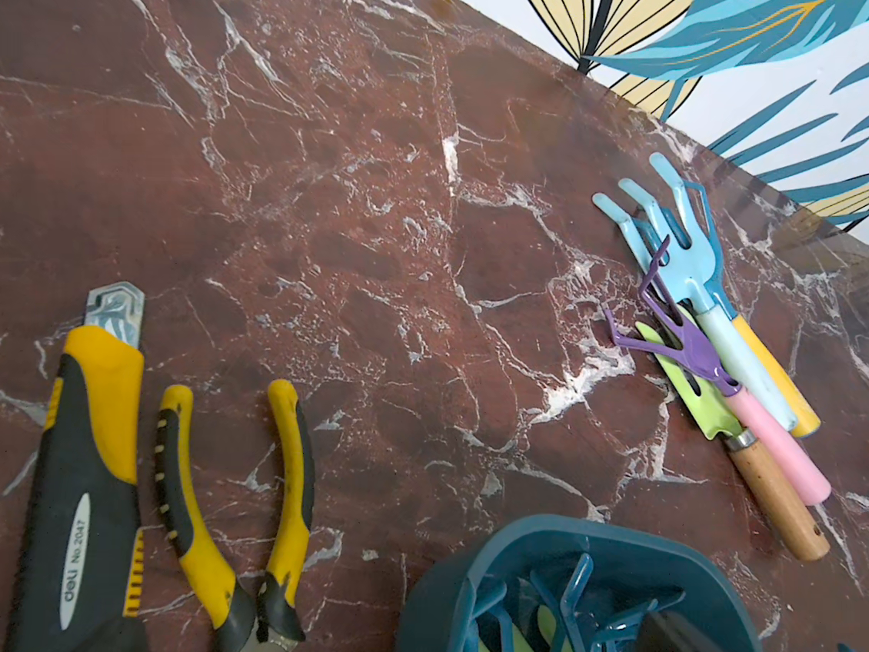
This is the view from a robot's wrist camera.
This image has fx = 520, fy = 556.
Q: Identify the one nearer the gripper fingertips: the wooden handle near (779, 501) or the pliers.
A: pliers
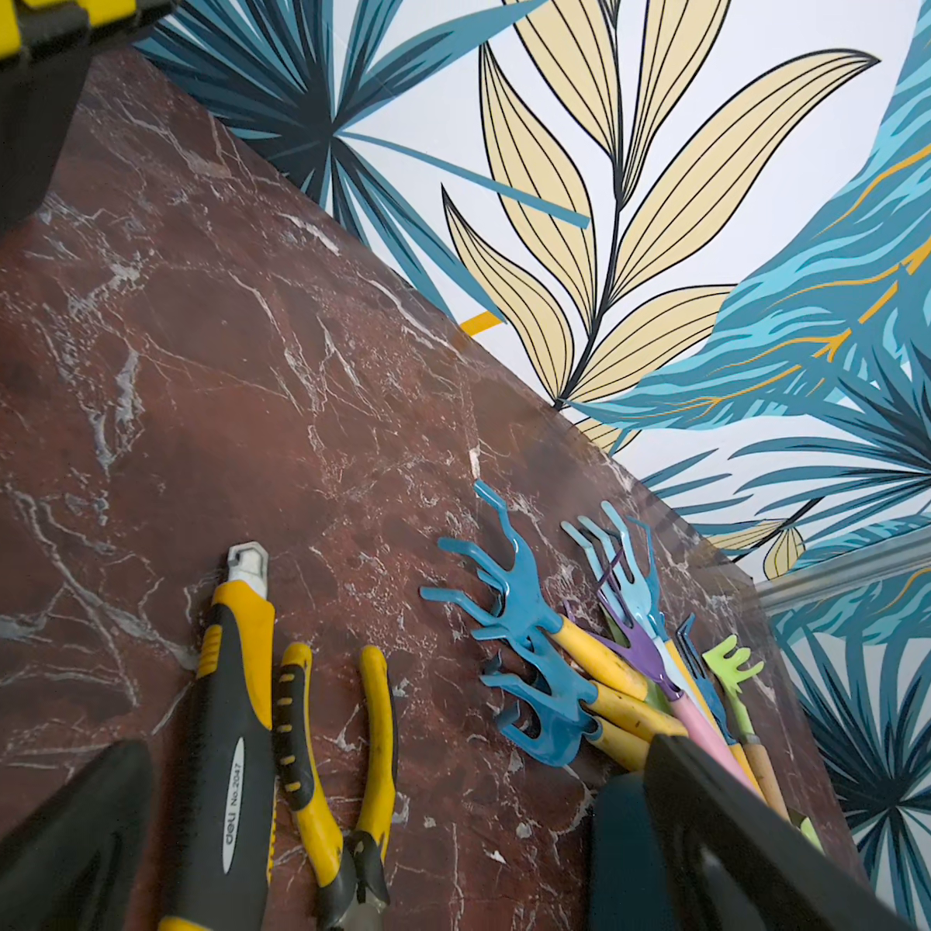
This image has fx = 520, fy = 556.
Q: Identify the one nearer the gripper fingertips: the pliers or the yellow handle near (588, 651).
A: pliers
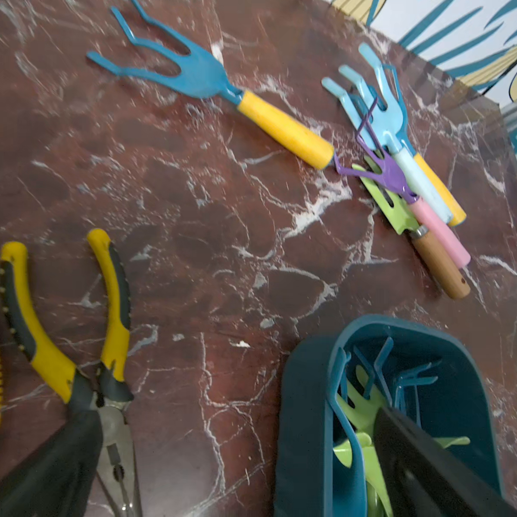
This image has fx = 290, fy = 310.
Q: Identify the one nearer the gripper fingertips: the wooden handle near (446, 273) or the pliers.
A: pliers
